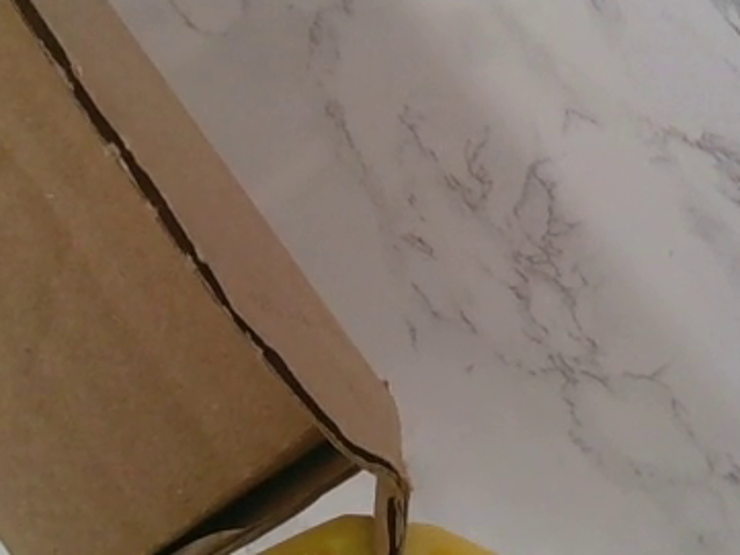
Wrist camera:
Question: Tell me how far into the scene the point at (27, 404) sits, measured from the camera.
1: 5.9 inches
2: 4.1 inches
Answer: 2

Question: Now find how far the point at (611, 429) is from the point at (681, 463).
1: 0.8 inches
2: 0.5 inches
3: 1.9 inches
4: 1.2 inches
Answer: 4

Question: Where along the depth axis is the point at (497, 183), counting from the camera?
1: 6.5 inches
2: 12.1 inches
Answer: 2

